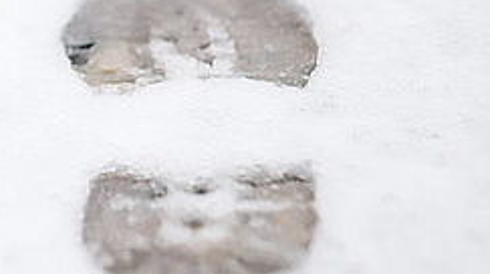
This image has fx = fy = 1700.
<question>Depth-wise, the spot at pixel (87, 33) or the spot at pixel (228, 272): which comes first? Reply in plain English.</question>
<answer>In the comparison between the spot at pixel (87, 33) and the spot at pixel (228, 272), the closer to the camera is the spot at pixel (228, 272).</answer>
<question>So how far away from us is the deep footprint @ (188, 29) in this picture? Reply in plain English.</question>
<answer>The estimated depth of the deep footprint @ (188, 29) from the camera is 35.8 inches.</answer>
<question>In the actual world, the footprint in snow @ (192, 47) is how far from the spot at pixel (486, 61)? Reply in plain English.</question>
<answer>The vector from the footprint in snow @ (192, 47) to the spot at pixel (486, 61) has a length of 6.0 inches.</answer>
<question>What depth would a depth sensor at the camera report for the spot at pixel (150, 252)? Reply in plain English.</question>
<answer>The spot at pixel (150, 252) sits 31.4 inches from the camera.</answer>
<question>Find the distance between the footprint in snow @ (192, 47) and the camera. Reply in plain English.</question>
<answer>The distance between the lens and the footprint in snow @ (192, 47) is 35.4 inches.</answer>
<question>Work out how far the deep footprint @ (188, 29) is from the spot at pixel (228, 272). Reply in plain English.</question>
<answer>The real-world distance between the deep footprint @ (188, 29) and the spot at pixel (228, 272) is approximately 6.3 inches.</answer>
